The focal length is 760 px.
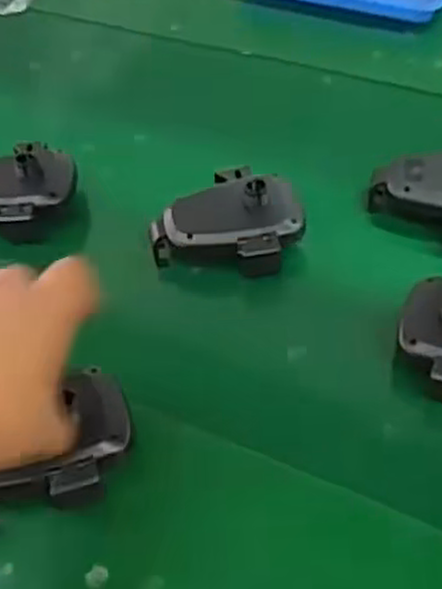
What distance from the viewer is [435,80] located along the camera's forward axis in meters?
0.70

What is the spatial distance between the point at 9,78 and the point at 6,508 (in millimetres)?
593

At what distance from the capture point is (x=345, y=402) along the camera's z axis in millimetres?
629

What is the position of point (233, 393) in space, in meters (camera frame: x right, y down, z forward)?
(0.010, 0.086, 0.651)

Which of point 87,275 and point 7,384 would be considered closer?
point 7,384

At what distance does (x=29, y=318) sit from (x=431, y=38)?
0.55m

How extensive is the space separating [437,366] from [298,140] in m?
0.28

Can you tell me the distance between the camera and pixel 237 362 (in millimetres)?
648

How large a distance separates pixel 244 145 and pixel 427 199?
0.597ft

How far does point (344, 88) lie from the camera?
0.70m

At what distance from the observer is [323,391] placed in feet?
2.08

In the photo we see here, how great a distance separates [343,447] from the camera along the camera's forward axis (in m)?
0.63

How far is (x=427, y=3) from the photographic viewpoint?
75.8 centimetres

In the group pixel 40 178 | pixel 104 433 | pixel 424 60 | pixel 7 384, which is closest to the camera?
pixel 7 384

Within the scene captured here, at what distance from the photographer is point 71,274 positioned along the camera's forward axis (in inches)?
15.42

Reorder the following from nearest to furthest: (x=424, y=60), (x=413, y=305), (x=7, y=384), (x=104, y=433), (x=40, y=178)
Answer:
(x=7, y=384) < (x=104, y=433) < (x=413, y=305) < (x=40, y=178) < (x=424, y=60)

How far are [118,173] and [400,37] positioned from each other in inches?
11.97

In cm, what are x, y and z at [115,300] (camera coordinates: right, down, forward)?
(-9.0, 0.6, 65.5)

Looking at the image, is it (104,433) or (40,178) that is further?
(40,178)

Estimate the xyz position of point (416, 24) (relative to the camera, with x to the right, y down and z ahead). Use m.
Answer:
(0.189, -0.259, 0.754)

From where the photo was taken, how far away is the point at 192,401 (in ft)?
2.15

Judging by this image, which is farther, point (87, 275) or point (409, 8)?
point (409, 8)
